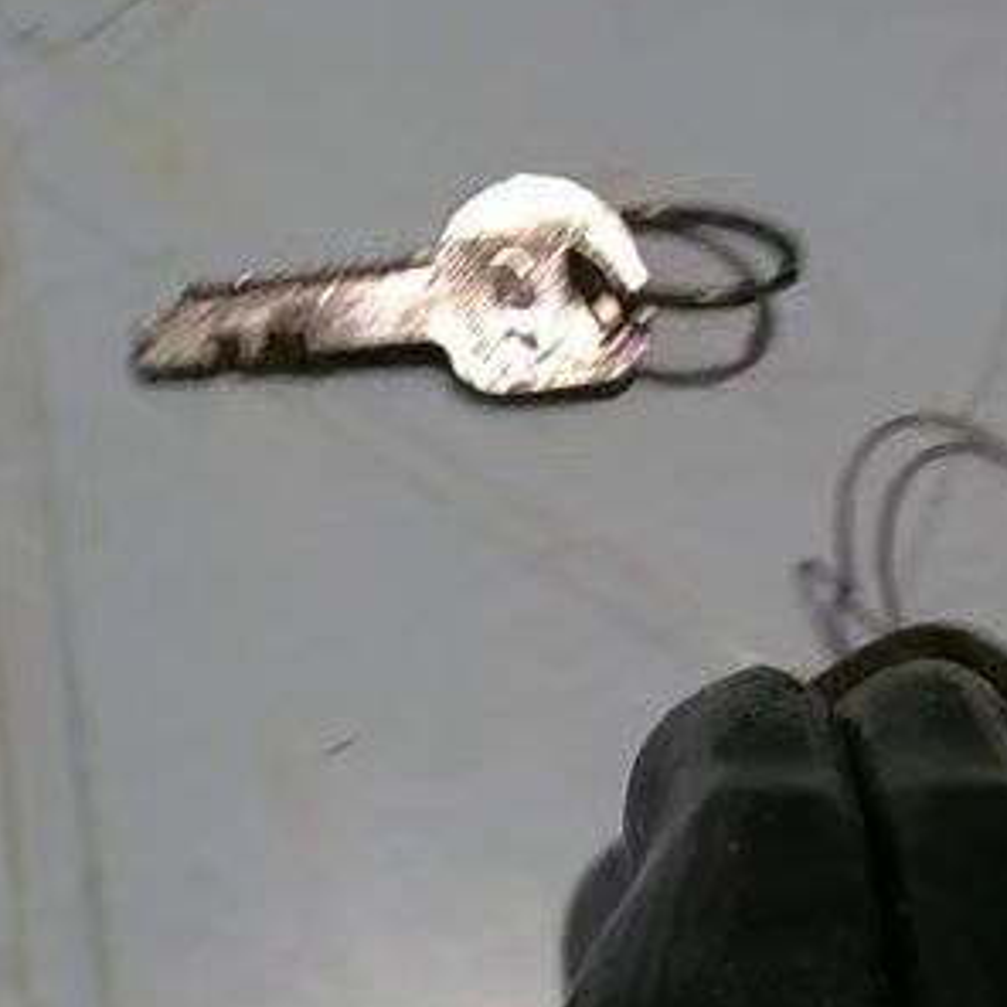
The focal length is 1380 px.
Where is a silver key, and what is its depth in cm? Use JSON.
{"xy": [532, 287], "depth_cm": 14.2}
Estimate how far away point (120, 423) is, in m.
0.127
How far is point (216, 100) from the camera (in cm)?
14.9
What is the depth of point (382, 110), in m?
0.153
